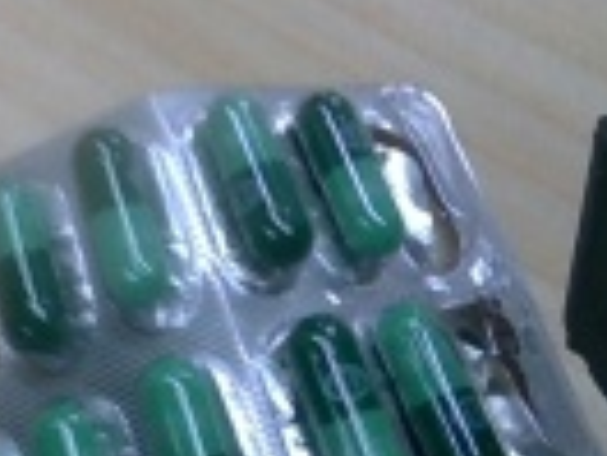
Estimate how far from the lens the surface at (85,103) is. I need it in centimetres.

13.4 centimetres

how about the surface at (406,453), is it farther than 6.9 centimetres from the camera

yes

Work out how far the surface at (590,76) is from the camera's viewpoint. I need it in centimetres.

15.0 centimetres

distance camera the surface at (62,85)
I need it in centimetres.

13.4 centimetres

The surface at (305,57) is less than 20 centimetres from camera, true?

yes

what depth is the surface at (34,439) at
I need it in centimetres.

10.4 centimetres

